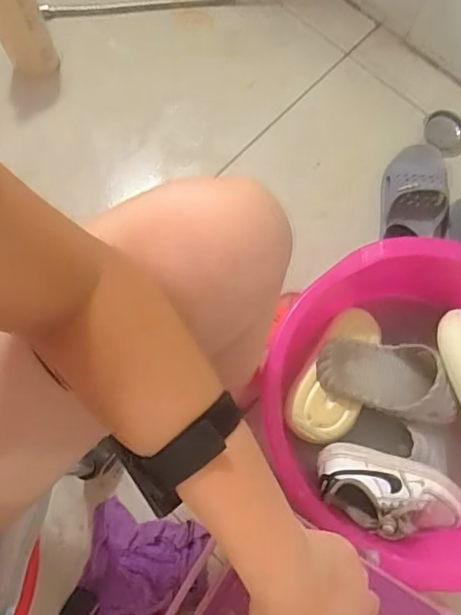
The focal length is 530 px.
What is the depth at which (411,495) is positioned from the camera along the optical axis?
0.655 metres

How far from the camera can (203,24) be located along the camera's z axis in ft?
3.348

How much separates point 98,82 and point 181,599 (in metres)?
0.933

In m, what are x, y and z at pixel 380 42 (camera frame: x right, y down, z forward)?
(0.291, -0.512, 1.044)

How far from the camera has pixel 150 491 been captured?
363mm

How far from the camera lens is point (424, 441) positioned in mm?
706

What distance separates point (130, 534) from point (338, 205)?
0.623 metres

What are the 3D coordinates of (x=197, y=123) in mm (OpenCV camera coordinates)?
(-64, -354, 1036)

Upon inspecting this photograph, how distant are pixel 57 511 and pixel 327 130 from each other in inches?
30.34

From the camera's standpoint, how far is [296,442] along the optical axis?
2.344ft

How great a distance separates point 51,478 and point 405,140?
2.695 ft

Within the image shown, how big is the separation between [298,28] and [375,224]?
1.362 ft

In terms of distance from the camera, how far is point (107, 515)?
75.4cm

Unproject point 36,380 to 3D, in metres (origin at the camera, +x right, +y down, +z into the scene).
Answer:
(-0.145, 0.055, 0.401)

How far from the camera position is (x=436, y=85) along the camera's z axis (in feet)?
3.209

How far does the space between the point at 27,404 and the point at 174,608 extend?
0.442 m

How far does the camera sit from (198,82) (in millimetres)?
1022

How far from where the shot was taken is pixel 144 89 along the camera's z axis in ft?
3.445
